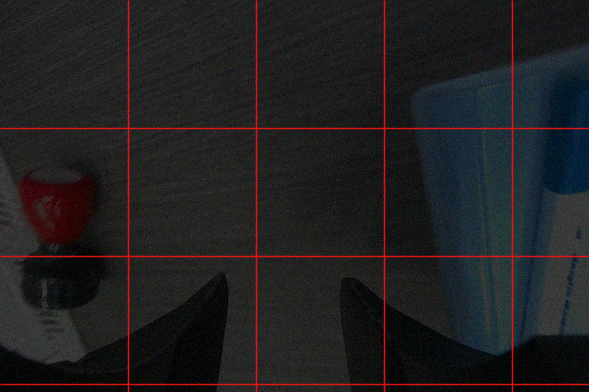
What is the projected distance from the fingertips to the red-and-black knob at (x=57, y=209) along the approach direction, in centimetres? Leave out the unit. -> 6
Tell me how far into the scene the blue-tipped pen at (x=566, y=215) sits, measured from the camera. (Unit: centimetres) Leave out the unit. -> 12
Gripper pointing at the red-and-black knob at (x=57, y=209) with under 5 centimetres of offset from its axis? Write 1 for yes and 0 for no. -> 0
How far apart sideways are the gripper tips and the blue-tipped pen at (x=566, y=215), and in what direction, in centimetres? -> right by 9
